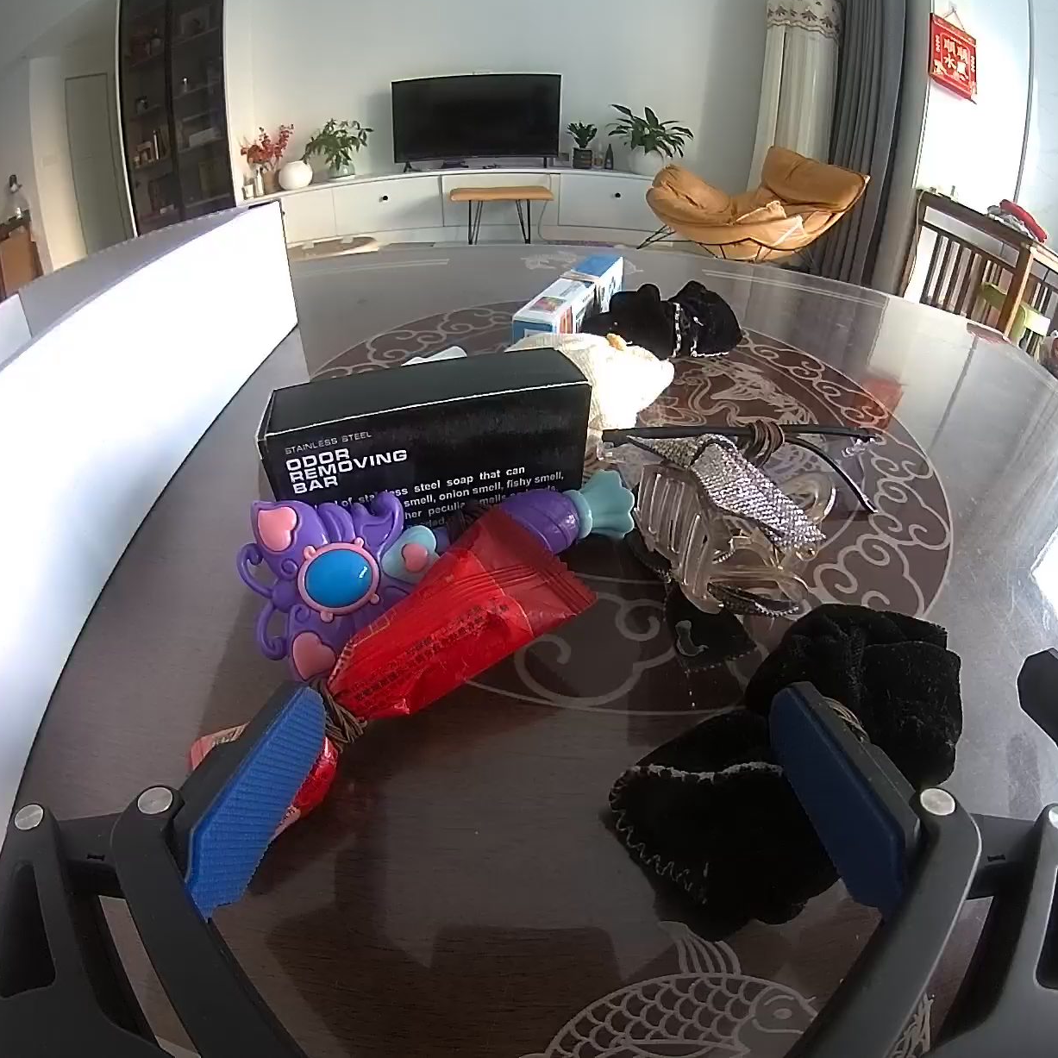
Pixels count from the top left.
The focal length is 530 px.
> If I add a logo on one half, which half makes it overlap the black velvet scrunchie, left or right?
right
> Between the claim that the black velvet scrunchie is further left than the red packet @ [463, 628] and the claim that the red packet @ [463, 628] is further left than the black velvet scrunchie, which is correct, the second claim or the first claim?
the second claim
> If the image were mistakenly rotated a full 360 degrees, which side of centre would the purple toy land on, left or right?
left
> Cropping away the half of the image without the purple toy, which half would be kept, left or right?
left
